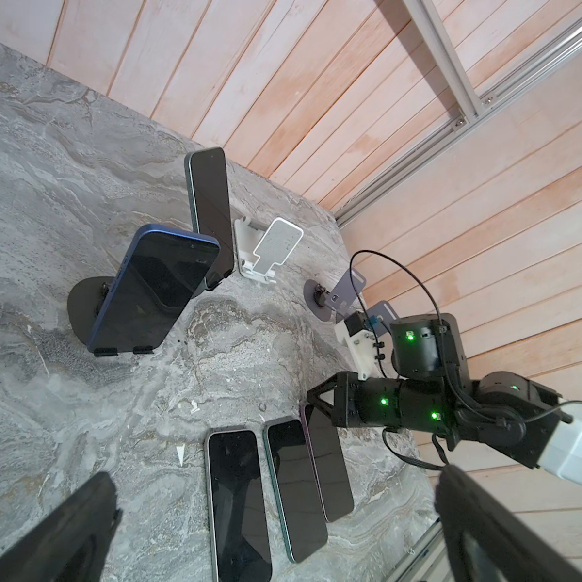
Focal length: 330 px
Q: Of the gripper's left or right sides in the wrist camera view, which one lacks the dark phone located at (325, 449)?
A: Left
Q: Answer true or false: in the wrist camera view, the gripper is to the right of the dark phone.
A: False
